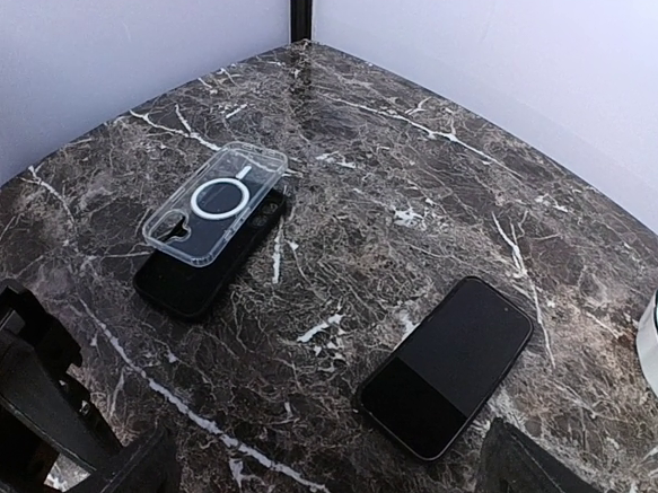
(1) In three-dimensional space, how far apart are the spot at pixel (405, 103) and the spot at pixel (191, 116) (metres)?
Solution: 0.288
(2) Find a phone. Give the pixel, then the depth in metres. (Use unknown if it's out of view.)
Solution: (448, 367), 0.257m
